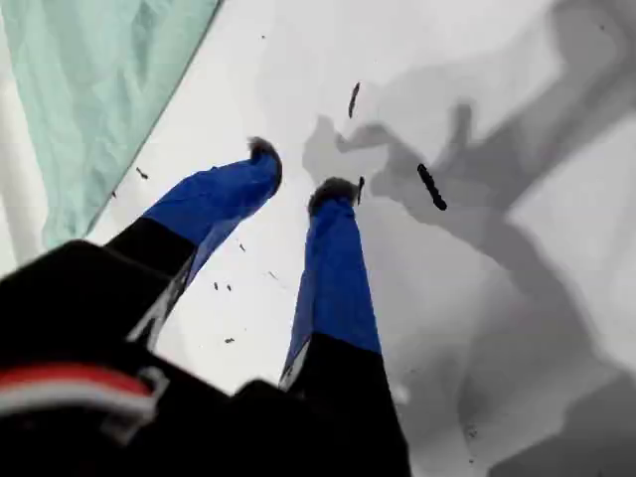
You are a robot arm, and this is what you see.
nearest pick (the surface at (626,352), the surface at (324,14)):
the surface at (626,352)
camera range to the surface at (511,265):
0.16 metres
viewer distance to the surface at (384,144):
0.18 metres
